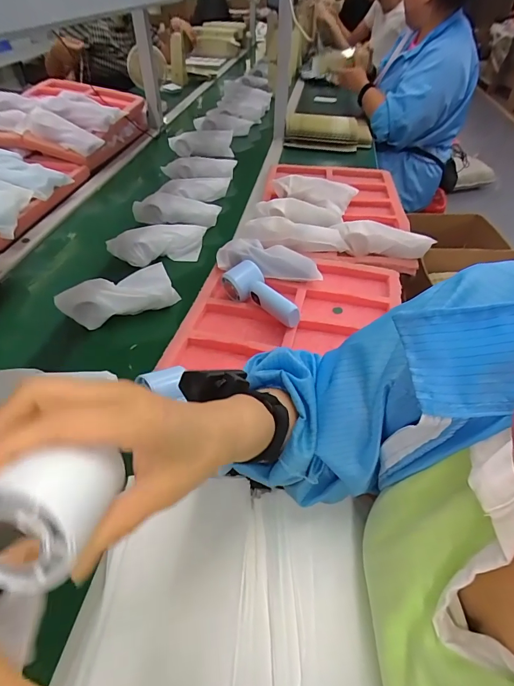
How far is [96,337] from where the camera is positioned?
2.107ft

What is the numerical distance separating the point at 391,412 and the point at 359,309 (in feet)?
1.241

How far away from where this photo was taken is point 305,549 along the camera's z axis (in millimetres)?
377

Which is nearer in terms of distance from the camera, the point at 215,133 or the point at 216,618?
the point at 216,618

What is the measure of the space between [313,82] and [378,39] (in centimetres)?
51.9

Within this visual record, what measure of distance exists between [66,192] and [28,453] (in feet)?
3.074

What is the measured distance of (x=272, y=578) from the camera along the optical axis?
36.4cm

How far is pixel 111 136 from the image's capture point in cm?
110.7

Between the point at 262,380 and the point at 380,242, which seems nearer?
the point at 262,380

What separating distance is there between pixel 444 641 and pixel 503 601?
4.8 cm

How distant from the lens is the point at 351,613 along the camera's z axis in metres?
0.340

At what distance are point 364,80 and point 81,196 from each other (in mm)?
1113

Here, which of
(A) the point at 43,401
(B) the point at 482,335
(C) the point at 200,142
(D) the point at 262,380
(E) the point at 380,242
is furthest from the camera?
(C) the point at 200,142

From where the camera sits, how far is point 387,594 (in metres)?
0.270

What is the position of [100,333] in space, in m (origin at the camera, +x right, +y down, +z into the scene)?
(-0.266, -0.016, 0.642)

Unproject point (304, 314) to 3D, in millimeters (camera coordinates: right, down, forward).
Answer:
(77, -46, 610)

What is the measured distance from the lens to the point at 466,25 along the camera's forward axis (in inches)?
45.57

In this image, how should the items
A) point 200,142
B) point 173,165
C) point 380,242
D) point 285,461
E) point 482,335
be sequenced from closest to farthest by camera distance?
point 482,335
point 285,461
point 380,242
point 173,165
point 200,142

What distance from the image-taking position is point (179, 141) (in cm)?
112.6

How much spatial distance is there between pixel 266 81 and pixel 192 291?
4.193ft

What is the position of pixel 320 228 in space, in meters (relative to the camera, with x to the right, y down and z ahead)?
(0.127, -0.228, 0.757)

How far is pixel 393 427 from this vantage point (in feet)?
0.932

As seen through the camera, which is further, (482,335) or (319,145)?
(319,145)
